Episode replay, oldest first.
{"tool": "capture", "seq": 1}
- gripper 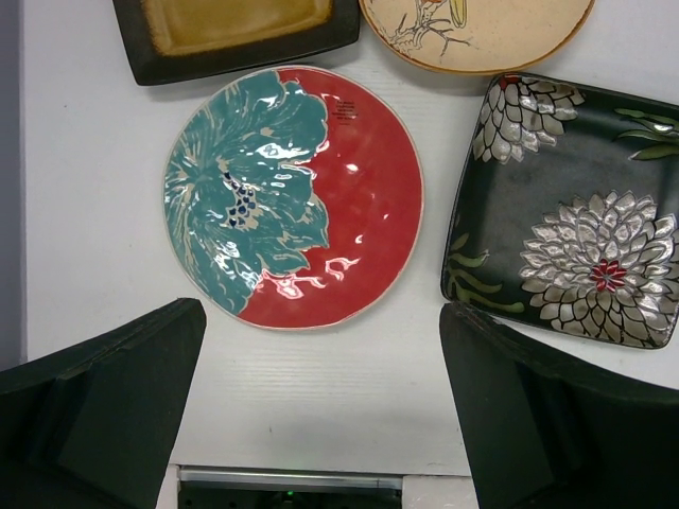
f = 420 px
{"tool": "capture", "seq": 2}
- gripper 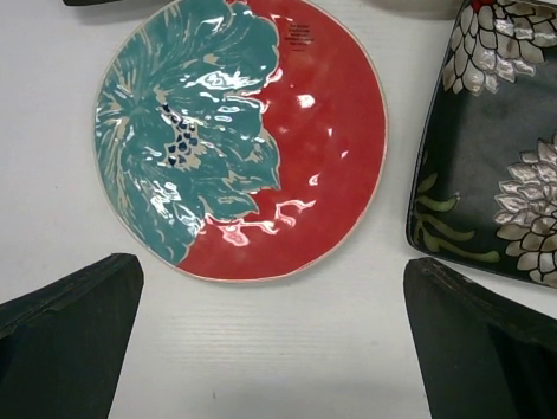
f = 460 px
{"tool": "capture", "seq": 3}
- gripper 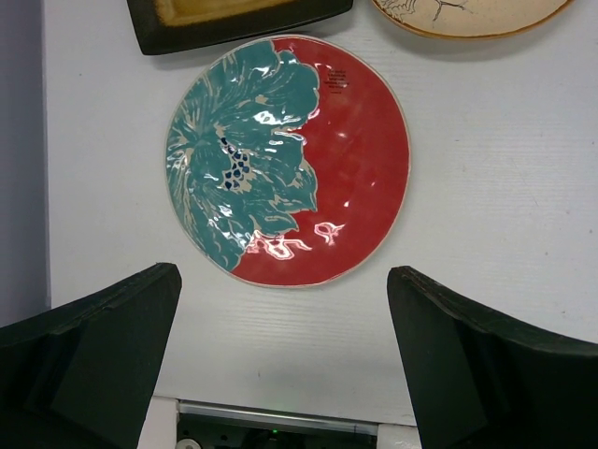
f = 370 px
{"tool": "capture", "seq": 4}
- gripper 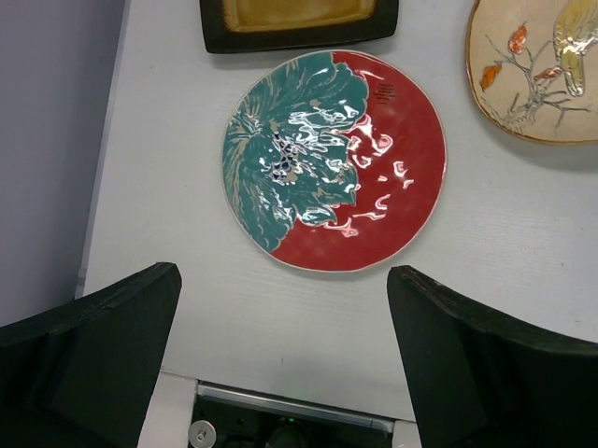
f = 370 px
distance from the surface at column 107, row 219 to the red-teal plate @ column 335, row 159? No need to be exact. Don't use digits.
Two hundred fifty-six millimetres
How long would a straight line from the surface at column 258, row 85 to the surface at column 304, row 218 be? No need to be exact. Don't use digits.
One hundred thirty-eight millimetres
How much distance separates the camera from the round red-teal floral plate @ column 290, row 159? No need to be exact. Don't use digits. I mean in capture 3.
Three hundred twenty-five millimetres
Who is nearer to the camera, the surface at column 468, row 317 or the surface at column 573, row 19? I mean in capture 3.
The surface at column 468, row 317
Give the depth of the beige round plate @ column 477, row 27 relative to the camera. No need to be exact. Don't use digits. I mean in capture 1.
Three hundred thirty-nine millimetres
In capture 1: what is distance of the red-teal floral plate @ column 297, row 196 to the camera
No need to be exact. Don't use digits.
Three hundred forty-nine millimetres
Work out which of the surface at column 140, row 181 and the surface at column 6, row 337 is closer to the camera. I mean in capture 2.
The surface at column 6, row 337
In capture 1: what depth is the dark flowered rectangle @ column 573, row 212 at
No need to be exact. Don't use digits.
Three hundred forty-two millimetres
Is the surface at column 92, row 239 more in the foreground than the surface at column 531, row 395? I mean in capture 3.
No
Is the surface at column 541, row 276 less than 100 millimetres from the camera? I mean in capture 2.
No
